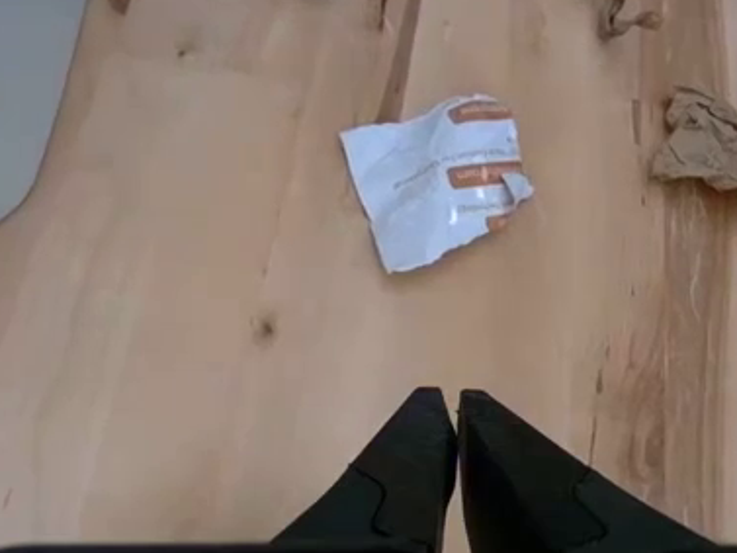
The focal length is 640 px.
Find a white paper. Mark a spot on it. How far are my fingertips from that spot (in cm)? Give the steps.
Where the fingertips would meet: at (458, 424), depth: about 11.0 cm
White paper: at (440, 180), depth: about 27.0 cm
Ahead = object depth - fingertip depth = 27.0 - 11.0 = 16.0 cm
Right of the fingertips: about 0.7 cm
Down from the fingertips: about -7.6 cm
Total distance = sqrt(ahead^2 + right^2 + down^2) = sqrt(16.0^2 + 0.7^2 + (-7.6)^2) = 17.7 cm
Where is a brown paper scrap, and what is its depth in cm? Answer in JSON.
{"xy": [718, 151], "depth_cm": 31.2}
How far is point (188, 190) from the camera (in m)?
0.26
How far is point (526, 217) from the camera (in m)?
0.29
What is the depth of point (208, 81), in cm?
28.1
